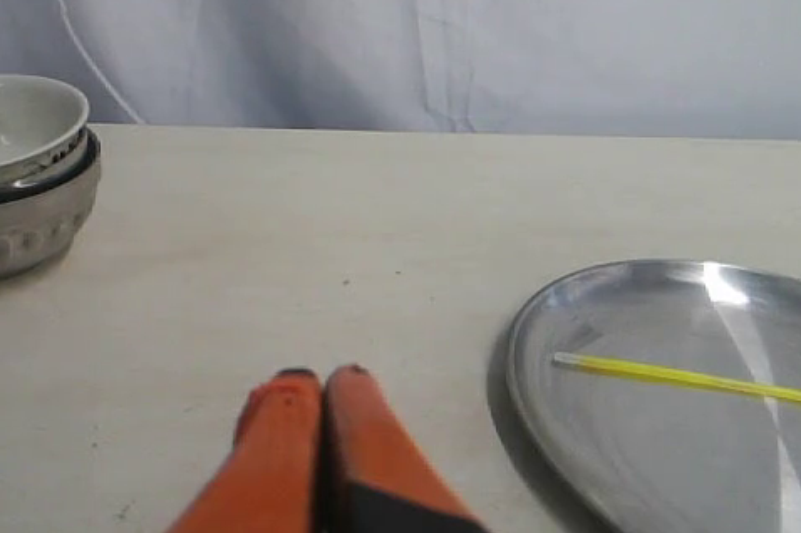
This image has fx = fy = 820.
In a top-bottom mirrored copy of this photo, which side shows the yellow-green stick @ (701, 382), left or right?
Answer: right
If the yellow-green stick @ (701, 382) is the target, which direction of camera turn would correct the aim, right or left?
Answer: right
